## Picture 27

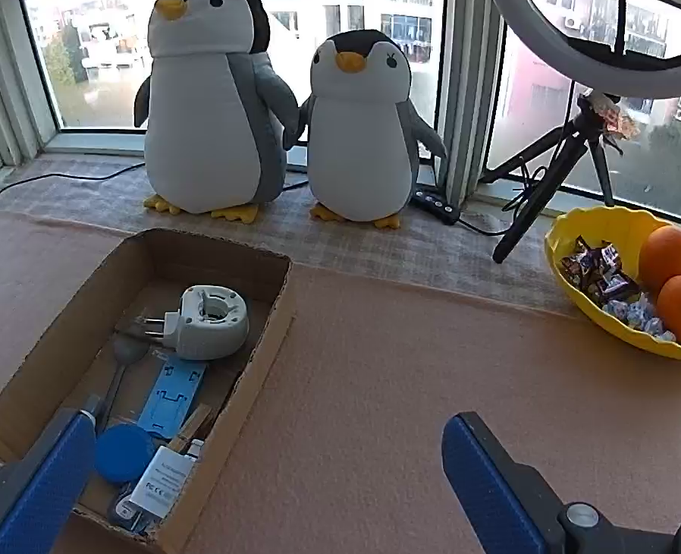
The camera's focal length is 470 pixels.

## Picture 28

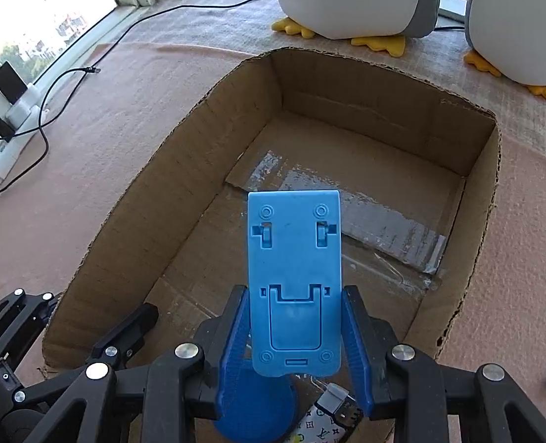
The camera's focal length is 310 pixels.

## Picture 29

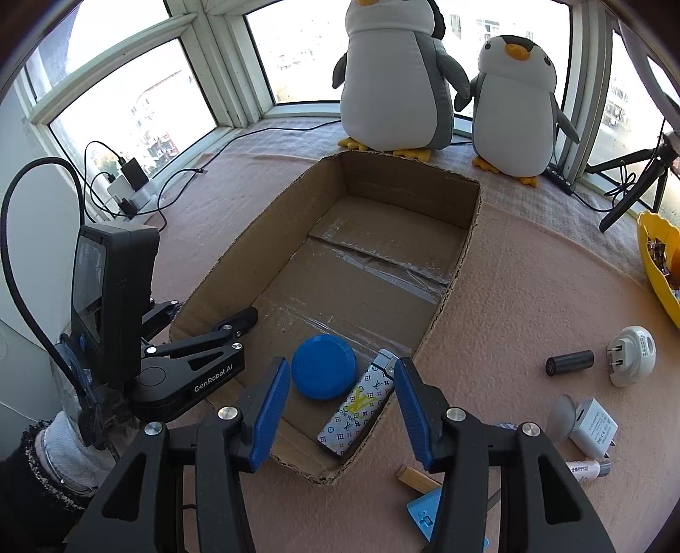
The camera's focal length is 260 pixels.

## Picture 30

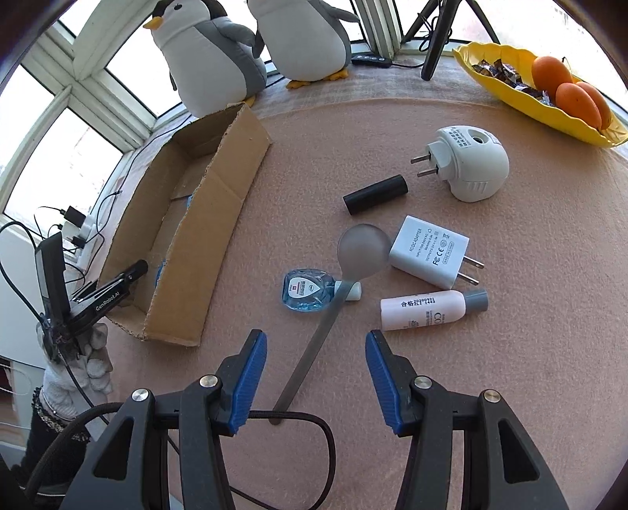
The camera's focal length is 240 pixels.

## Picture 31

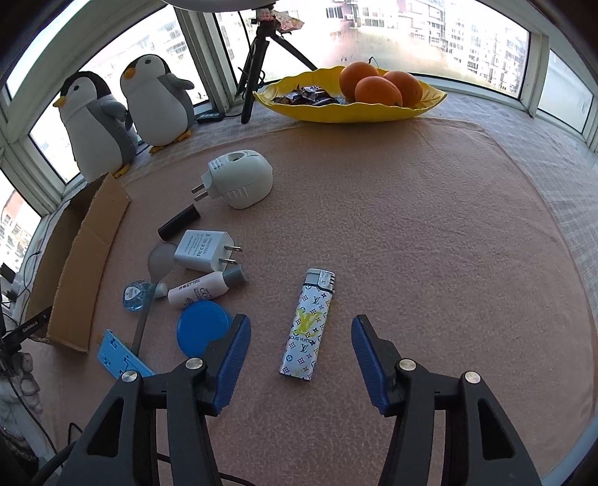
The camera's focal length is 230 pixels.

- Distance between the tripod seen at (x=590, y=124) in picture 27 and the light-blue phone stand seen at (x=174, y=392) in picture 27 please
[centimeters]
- The straight-line distance between the tripod seen at (x=590, y=124) in picture 27 and the light-blue phone stand seen at (x=174, y=392) in picture 27 is 46.7 centimeters.
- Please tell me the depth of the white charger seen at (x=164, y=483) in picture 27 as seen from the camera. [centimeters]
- The white charger seen at (x=164, y=483) in picture 27 sits 26.8 centimeters from the camera.
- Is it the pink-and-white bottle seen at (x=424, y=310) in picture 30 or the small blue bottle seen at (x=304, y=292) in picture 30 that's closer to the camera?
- The nearer to the camera, of the pink-and-white bottle seen at (x=424, y=310) in picture 30 and the small blue bottle seen at (x=304, y=292) in picture 30, is the pink-and-white bottle.
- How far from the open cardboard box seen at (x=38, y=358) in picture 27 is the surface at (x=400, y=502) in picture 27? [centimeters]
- Going straight from the surface at (x=400, y=502) in picture 27 to the open cardboard box seen at (x=38, y=358) in picture 27 covers 30.6 centimeters.
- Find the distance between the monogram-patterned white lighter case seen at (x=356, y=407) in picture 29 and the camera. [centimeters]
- The monogram-patterned white lighter case seen at (x=356, y=407) in picture 29 appears at a camera distance of 16.9 centimeters.
